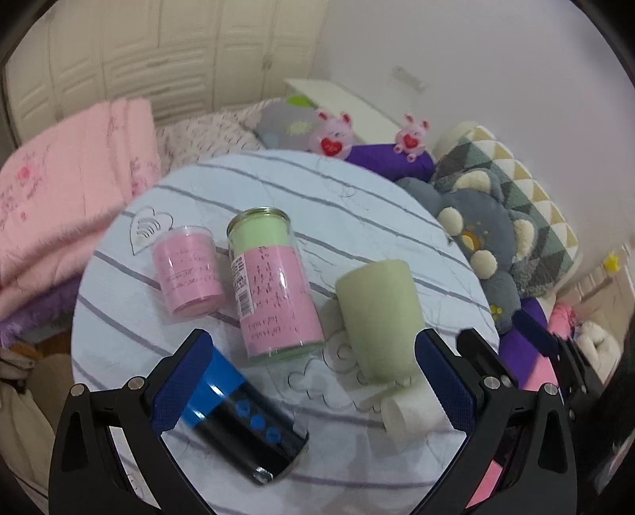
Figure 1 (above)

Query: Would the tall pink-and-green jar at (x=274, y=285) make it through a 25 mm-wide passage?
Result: No
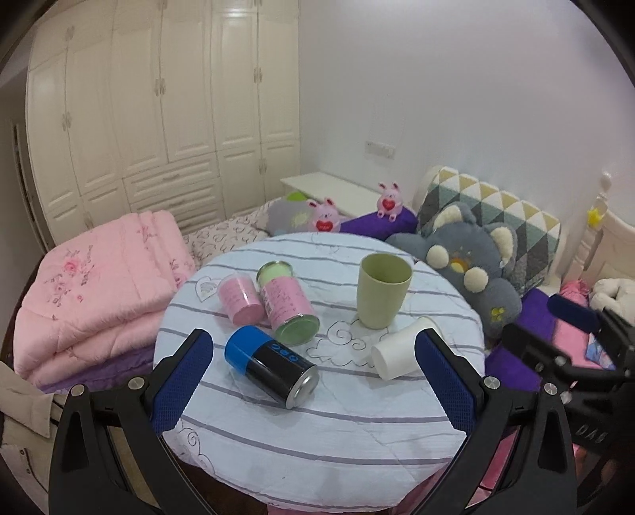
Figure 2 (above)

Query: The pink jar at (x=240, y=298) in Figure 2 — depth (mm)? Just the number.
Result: 348
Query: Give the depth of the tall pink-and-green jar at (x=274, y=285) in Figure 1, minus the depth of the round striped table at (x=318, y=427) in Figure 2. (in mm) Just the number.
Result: -54
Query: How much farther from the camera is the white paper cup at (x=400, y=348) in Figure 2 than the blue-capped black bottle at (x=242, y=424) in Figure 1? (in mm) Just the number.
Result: 145
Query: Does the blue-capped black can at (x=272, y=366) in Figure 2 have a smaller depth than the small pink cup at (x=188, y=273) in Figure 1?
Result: No
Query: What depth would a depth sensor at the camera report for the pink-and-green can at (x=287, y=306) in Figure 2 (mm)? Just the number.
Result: 324
